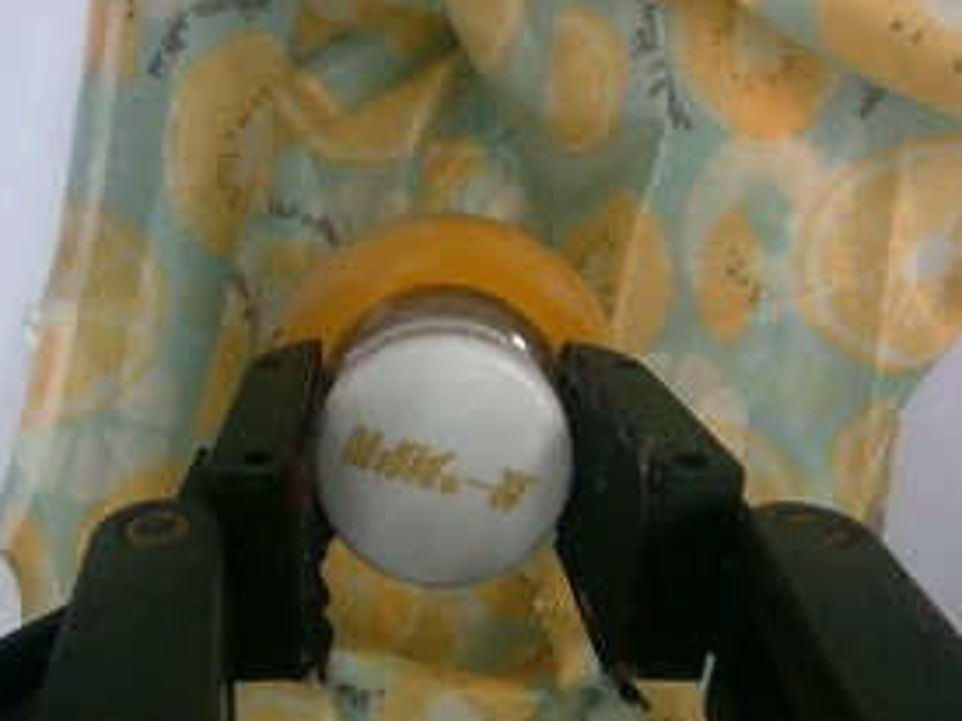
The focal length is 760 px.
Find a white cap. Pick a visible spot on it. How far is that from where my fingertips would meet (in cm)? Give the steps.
Where the fingertips would meet: pixel (435, 432), depth ≈ 11.4 cm
White cap: pixel (446, 439), depth ≈ 8.9 cm
Forward = object depth - fingertip depth = 8.9 - 11.4 = -2.5 cm
Right of the fingertips ≈ -0.1 cm
Down from the fingertips ≈ -0.1 cm
Distance = sqrt(forward^2 + right^2 + down^2) = sqrt((-2.5)^2 + (-0.1)^2 + (-0.1)^2) = 2.5 cm
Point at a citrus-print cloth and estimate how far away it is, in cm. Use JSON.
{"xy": [788, 141], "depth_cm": 17.2}
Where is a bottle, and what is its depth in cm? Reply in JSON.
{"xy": [446, 306], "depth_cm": 10.3}
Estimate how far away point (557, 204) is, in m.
0.193
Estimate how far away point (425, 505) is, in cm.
9.2
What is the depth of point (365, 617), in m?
0.243
